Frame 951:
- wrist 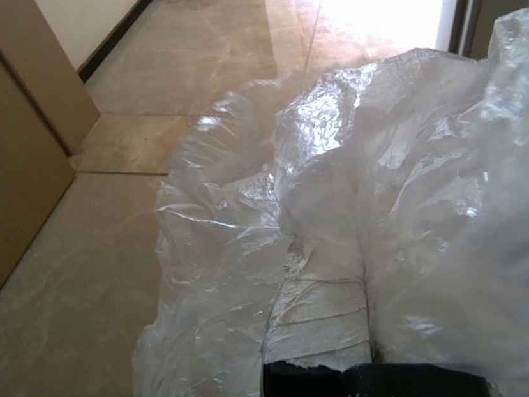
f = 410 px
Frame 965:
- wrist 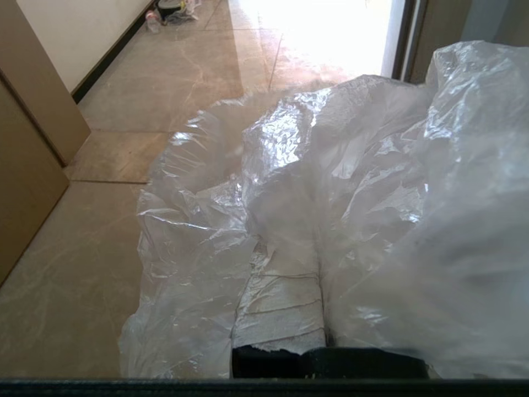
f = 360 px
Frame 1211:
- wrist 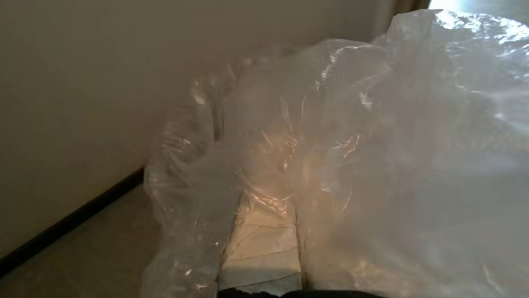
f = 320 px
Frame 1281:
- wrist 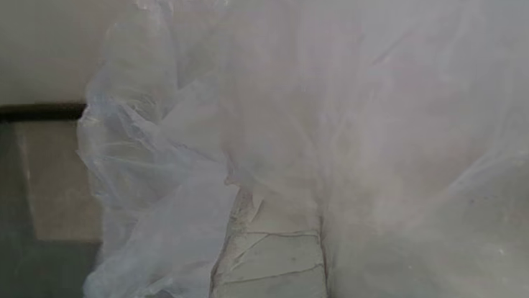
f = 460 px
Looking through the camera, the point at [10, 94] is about 70.0 cm away.
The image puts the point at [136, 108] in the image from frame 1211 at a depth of 79.3 cm.
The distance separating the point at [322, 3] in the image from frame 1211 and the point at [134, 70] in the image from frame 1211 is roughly 70.7 cm.
